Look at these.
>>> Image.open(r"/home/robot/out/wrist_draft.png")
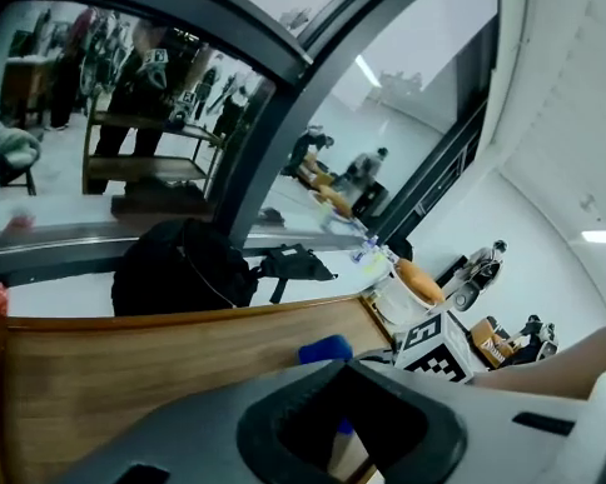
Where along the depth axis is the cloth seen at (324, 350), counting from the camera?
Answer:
0.24 m.
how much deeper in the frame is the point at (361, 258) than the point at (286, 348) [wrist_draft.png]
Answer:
1.12 m.
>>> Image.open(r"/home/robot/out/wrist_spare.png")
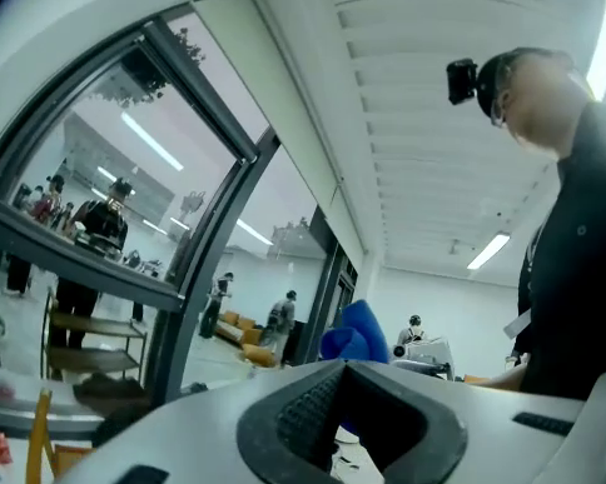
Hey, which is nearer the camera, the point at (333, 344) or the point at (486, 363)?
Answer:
The point at (333, 344).
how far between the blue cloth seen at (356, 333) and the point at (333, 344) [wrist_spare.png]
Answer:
0.03 m.
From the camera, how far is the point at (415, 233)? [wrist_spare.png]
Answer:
2.74 m.
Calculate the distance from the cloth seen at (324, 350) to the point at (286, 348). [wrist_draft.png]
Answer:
0.06 m.
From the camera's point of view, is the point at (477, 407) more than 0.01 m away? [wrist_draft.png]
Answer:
Yes.
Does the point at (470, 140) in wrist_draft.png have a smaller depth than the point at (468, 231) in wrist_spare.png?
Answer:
Yes.
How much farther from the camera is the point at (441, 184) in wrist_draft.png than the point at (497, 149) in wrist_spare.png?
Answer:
0.81 m.
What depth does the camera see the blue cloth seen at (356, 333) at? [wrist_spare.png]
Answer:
0.15 m.
